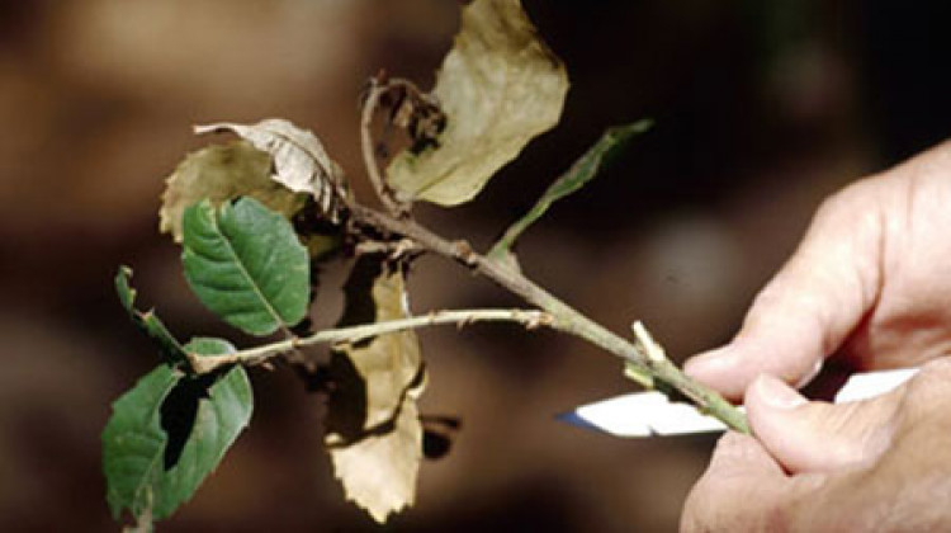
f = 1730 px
please estimate depth for the knife
Answer in millimeters. Return JSON. -> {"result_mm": 451}
depth from camera for the branch located at <566, 316>
Answer in millimeters. Return JSON. -> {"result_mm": 423}
Pixel <74, 226>: less than 1000 mm from camera? Return JSON. -> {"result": true}
Going by depth from the camera, is pixel <919, 390> the nearer one relative to pixel <66, 298>? Return JSON. -> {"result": true}
how far is the knife located at <690, 419> from the branch located at <566, 316> in real life
Answer in millimeters. Return JSON. -> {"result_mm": 52}
Depth reading at pixel <918, 305> (millimeters)? Return JSON. -> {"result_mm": 527}
